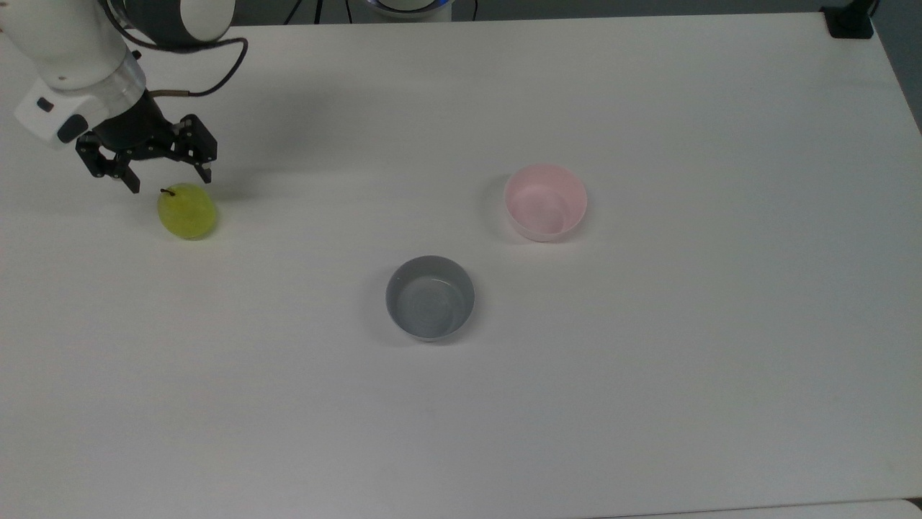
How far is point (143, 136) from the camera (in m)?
0.717
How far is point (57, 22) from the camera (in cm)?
56.9
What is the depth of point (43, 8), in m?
0.554
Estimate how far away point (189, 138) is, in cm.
75.6
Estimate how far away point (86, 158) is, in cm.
76.3
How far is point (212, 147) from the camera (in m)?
0.798
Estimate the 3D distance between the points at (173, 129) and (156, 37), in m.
0.180
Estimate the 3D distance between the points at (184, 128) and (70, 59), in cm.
16.0
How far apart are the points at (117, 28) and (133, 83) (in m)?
0.054
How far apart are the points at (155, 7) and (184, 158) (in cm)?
24.5
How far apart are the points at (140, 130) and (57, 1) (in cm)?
17.1
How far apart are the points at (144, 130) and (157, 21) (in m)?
0.175
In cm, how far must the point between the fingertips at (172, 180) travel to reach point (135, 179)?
4.5
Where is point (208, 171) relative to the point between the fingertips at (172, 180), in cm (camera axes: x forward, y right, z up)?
-1.7, 5.4, 0.9
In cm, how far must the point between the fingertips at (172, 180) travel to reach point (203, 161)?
6.8
